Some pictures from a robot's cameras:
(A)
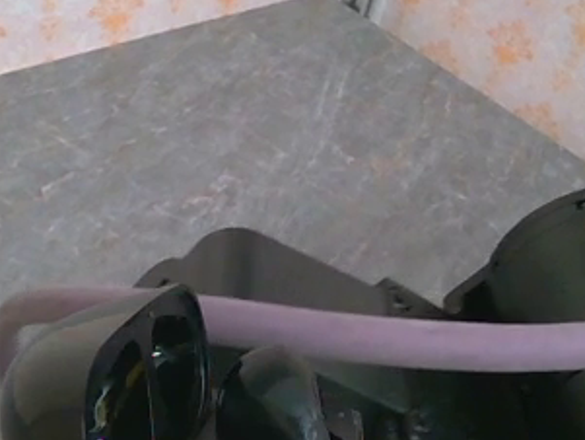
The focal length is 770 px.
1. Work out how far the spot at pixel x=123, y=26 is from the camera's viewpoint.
746 millimetres
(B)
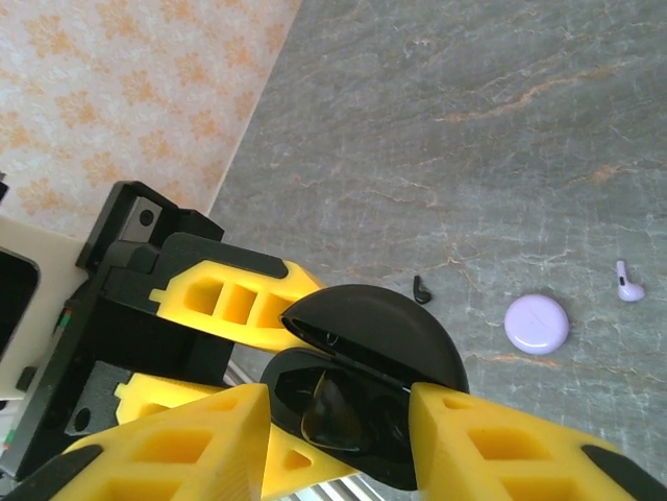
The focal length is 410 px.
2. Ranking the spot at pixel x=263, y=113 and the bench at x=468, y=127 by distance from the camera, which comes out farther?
the spot at pixel x=263, y=113
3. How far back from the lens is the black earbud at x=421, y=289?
426 millimetres
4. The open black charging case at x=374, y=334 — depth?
88 millimetres
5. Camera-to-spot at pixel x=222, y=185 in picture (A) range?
621 millimetres
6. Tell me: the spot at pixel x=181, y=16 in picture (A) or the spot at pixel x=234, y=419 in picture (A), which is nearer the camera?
the spot at pixel x=234, y=419 in picture (A)
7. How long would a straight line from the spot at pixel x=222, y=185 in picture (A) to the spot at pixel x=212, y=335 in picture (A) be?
475 millimetres
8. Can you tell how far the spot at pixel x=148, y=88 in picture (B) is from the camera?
654 millimetres
